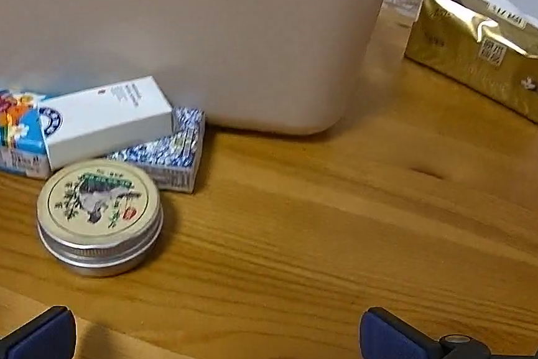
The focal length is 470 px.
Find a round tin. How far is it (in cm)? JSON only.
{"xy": [101, 219], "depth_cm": 17.8}
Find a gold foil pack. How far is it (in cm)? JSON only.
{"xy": [487, 48], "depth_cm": 30.3}
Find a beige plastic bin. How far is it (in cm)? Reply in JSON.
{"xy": [135, 10], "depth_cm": 19.8}
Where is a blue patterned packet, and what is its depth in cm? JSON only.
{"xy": [166, 153], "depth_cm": 20.9}
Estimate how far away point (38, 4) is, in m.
0.20
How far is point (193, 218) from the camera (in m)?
0.21
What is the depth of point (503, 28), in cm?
29.8
